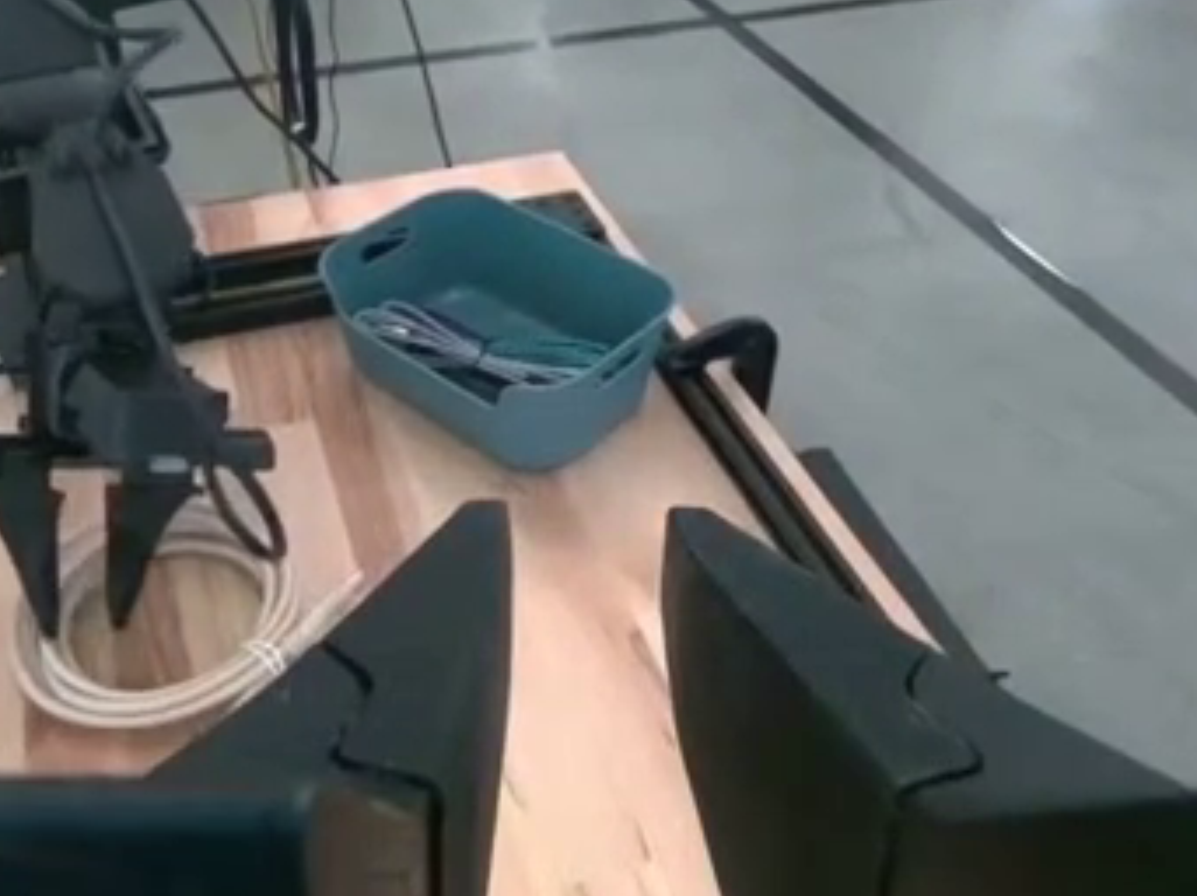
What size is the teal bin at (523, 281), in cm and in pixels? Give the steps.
Actual size ~ 22.2 cm
Edge pixels: (337, 246), (643, 399)
Size in the image = sqrt((643 - 337)**2 + (399 - 246)**2) = 342 px
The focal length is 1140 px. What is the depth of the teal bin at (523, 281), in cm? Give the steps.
Distance = focal length * actual size / size in the image = 1140 * 22.2 / 342 = 74.0 cm
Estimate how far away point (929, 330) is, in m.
2.281
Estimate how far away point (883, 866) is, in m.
0.061
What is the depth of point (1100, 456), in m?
1.987
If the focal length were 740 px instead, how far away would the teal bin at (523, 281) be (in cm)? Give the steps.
Distance = focal length * actual size / size in the image = 740 * 22.2 / 342 = 48.0 cm
